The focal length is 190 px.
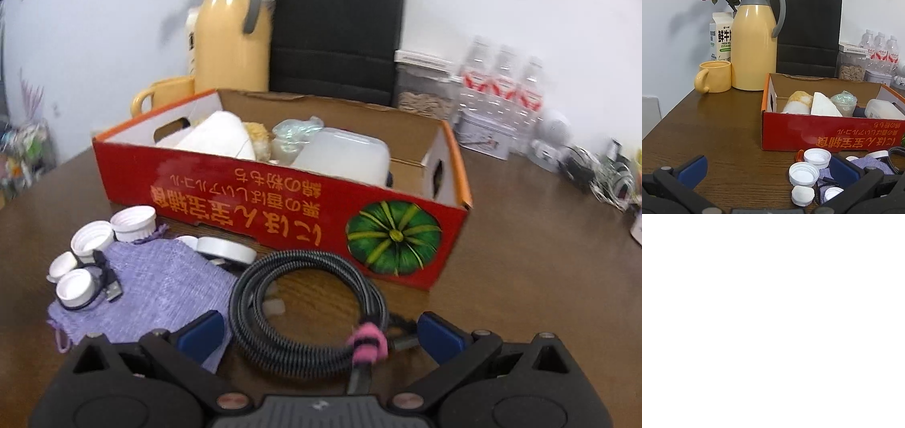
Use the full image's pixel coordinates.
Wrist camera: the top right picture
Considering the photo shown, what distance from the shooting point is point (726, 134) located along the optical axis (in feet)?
1.135

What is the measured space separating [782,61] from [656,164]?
533 mm

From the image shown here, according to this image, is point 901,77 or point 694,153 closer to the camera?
point 694,153

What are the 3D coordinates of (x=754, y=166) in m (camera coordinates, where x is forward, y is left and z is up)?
(0.274, 0.028, -0.088)

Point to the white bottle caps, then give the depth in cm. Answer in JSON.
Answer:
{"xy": [806, 173], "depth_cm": 24.1}

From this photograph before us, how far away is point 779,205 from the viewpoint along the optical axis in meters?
0.212

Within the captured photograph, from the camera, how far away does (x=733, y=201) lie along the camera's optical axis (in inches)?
8.35

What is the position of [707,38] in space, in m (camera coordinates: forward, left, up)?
(0.746, 0.282, 0.290)

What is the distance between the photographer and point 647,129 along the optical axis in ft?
3.085

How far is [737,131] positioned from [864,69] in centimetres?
53.3

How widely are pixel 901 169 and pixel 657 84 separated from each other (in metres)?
1.009

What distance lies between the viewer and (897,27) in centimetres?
68.2

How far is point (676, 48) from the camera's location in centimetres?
76.3

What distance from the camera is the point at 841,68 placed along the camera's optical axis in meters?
0.660

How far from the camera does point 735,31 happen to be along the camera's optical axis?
1.654 ft

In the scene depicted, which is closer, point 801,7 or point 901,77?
point 801,7

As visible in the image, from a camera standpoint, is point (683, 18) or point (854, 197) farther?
point (683, 18)

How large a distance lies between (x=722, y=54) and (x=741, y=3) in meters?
0.184
